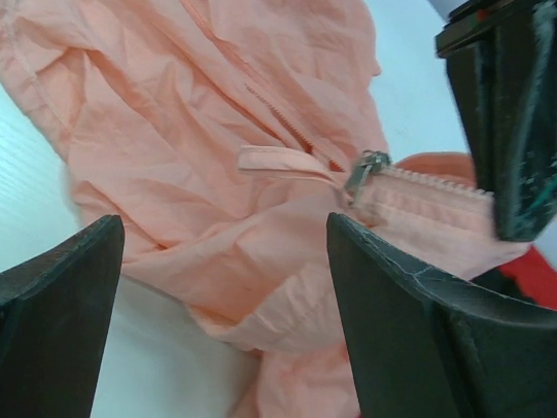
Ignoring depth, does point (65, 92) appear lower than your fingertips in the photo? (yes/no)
no

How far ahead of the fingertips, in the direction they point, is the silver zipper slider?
1.6 inches

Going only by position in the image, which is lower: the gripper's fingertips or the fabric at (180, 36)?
the gripper's fingertips

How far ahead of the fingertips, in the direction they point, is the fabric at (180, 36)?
9.4 inches

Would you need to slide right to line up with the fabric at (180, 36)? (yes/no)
no

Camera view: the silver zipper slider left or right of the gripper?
right

